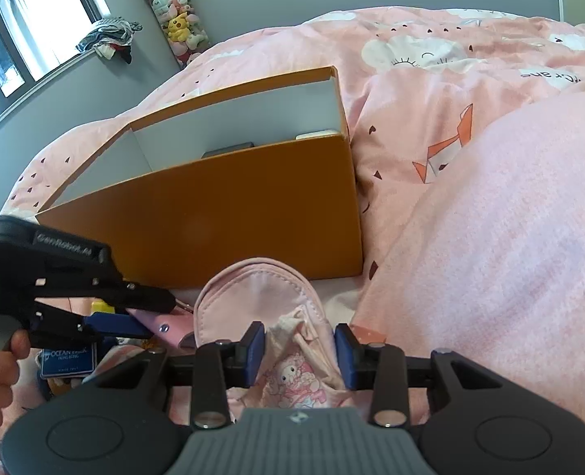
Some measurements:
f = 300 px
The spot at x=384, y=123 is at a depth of 31.9 centimeters.
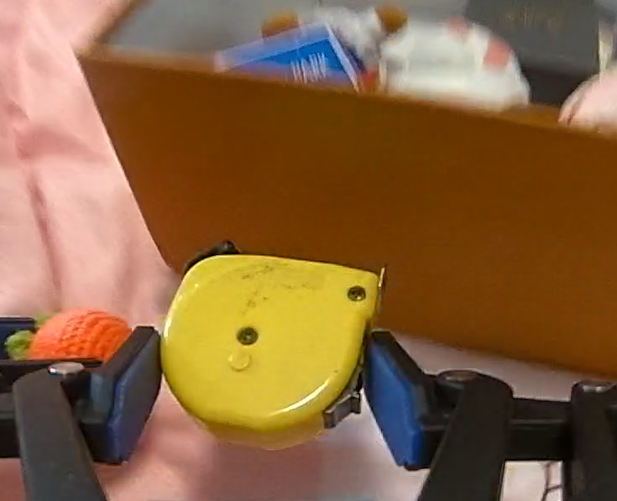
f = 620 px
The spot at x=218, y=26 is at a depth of 27.2 centimeters.
